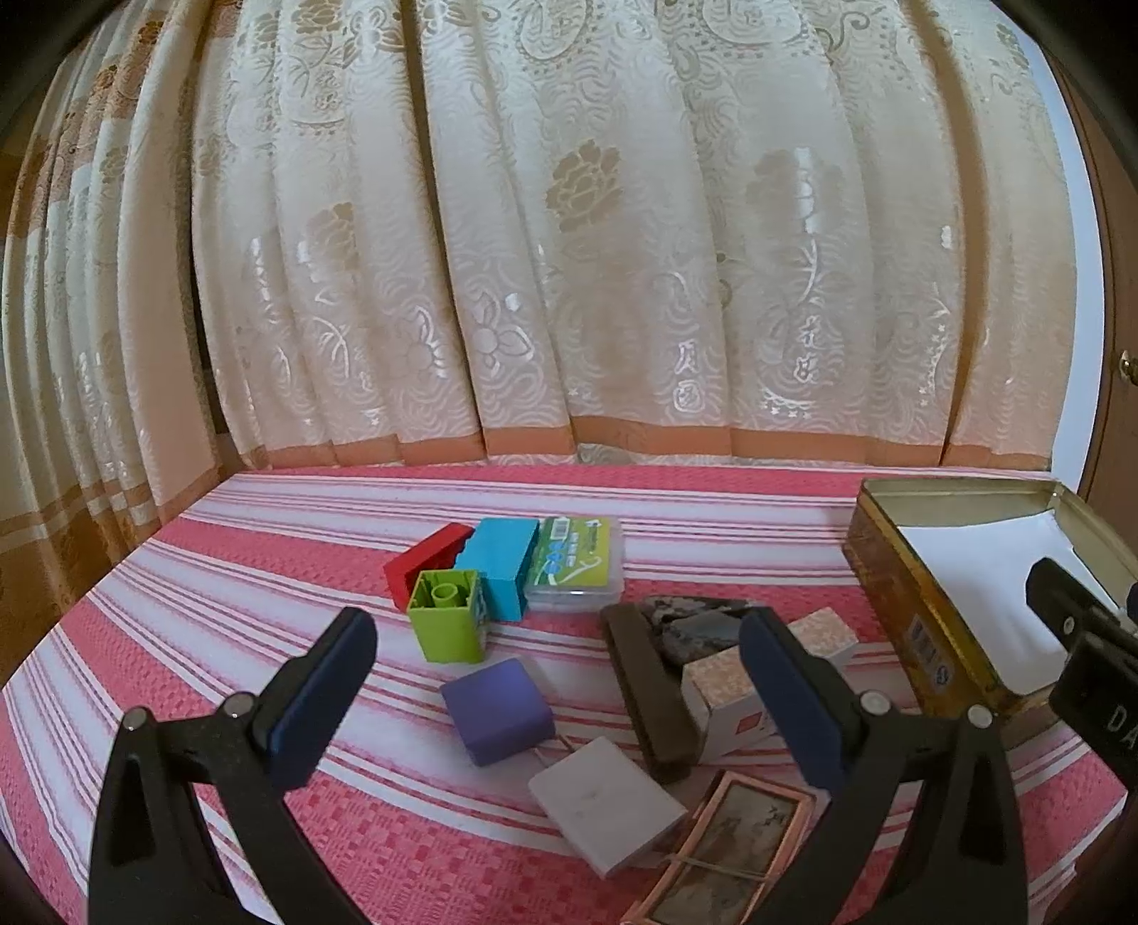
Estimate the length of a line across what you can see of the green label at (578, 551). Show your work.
Real size ≈ 4.4 cm
Edges: (535, 551), (609, 551)
Size in pixels = 609 - 535 = 74 px
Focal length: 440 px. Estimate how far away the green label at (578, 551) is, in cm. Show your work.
Depth = focal length * real size / size in pixels = 440 * 4.4 / 74 = 26.2 cm
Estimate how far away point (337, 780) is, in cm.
14.3
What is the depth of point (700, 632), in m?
0.17
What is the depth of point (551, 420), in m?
0.41
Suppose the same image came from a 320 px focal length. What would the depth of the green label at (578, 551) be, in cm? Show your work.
Depth = focal length * real size / size in pixels = 320 * 4.4 / 74 = 19.0 cm
